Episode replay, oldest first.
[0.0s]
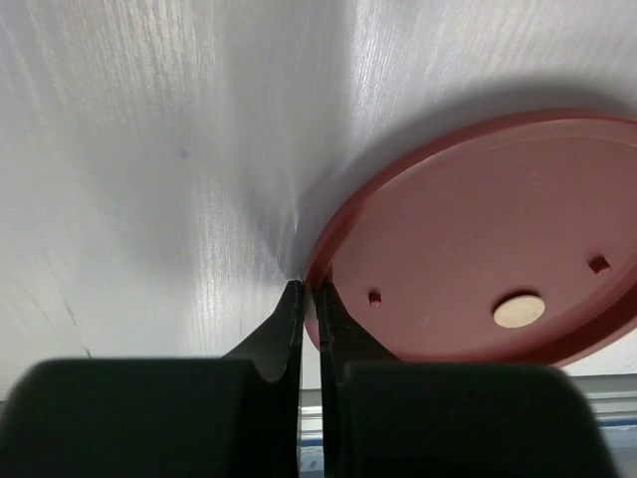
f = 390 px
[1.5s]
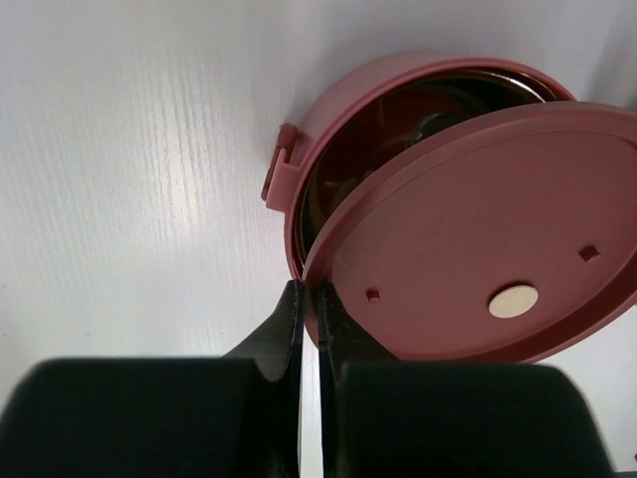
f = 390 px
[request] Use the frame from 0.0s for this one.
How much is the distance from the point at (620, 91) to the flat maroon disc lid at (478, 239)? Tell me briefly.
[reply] ~58 mm
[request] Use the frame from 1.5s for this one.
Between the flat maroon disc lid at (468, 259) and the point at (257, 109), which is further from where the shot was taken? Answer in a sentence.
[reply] The point at (257, 109) is further away.
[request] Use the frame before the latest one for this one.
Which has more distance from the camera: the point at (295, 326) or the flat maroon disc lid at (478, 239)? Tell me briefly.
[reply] Looks like the flat maroon disc lid at (478, 239).
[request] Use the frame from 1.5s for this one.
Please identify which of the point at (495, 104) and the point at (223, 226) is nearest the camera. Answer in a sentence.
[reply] The point at (495, 104) is in front.
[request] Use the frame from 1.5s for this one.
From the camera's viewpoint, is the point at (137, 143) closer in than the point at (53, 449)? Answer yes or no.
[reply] no
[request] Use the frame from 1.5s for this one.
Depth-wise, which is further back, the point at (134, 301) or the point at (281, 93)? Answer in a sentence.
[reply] The farther one is the point at (134, 301).
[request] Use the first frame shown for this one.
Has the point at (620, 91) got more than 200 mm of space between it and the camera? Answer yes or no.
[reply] no
